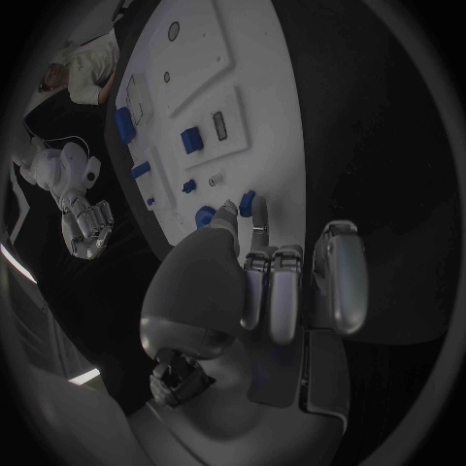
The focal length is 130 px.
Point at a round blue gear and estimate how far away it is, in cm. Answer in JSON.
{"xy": [204, 216], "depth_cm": 19.8}
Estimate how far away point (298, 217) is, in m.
0.134
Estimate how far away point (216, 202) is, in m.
0.189
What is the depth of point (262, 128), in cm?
10.8
